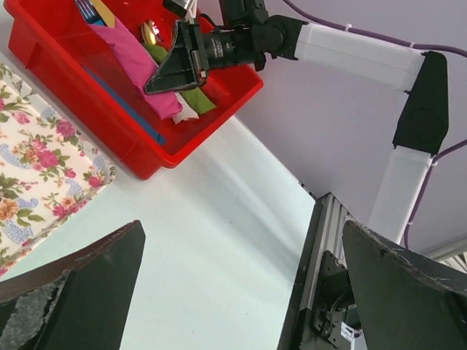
Left or right: where is the floral tray at pixel <31, 171> relative to the jaws?
Left.
Along the gripper's pointing direction, would the floral tray at pixel <31, 171> lie beyond a 8.8 cm advance?
Yes.
